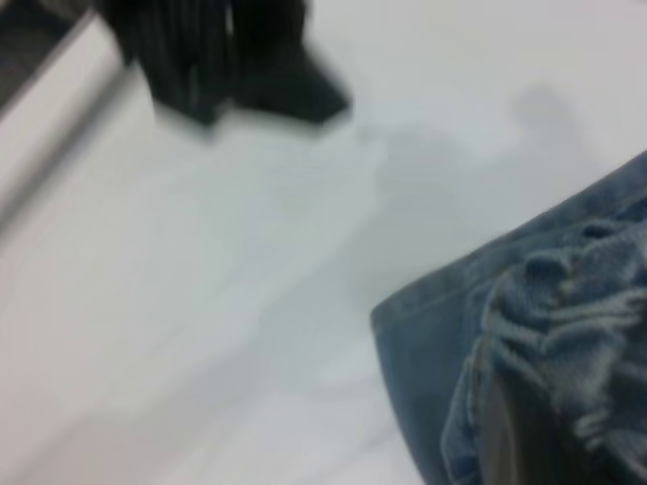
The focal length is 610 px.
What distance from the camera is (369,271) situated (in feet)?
1.25

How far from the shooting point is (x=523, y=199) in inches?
14.09

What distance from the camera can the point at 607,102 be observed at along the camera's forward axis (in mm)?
360

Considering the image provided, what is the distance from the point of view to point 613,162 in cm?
34.1

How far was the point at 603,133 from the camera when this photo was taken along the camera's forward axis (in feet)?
1.15

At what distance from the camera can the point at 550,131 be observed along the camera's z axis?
369 millimetres

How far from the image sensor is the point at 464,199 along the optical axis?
377mm
